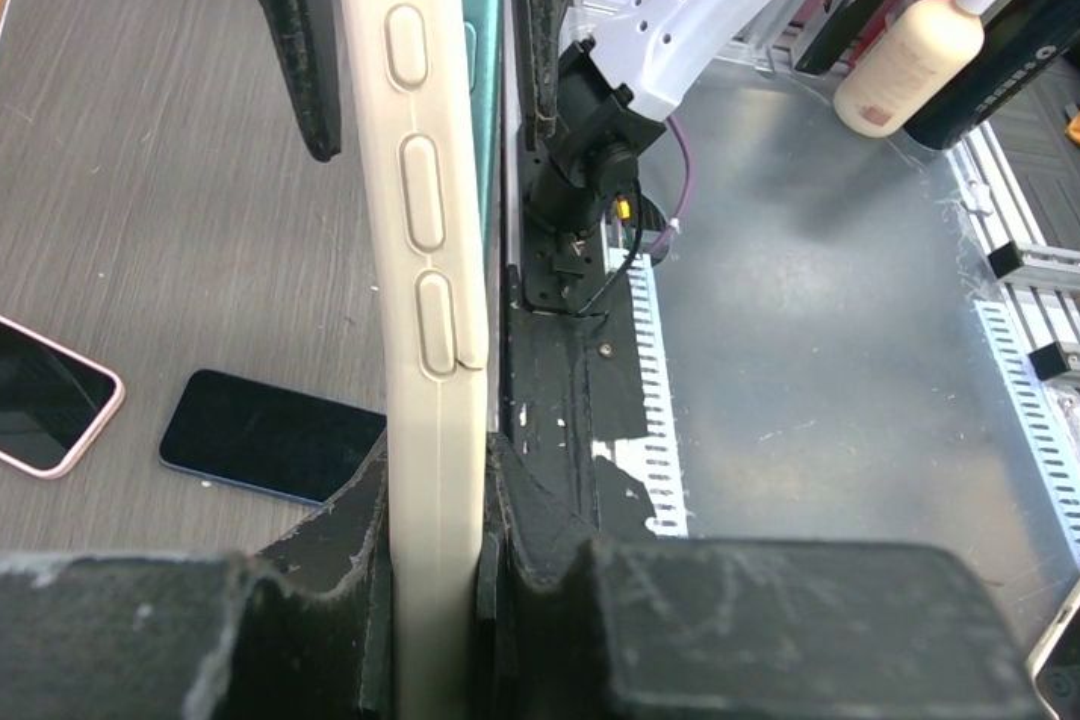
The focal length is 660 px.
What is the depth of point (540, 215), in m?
0.538
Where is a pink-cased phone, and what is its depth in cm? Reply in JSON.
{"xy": [61, 468], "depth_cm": 39.0}
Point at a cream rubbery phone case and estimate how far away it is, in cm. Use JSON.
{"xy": [404, 29], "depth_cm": 7.7}
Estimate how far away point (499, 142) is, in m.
0.590
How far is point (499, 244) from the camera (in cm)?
54.5
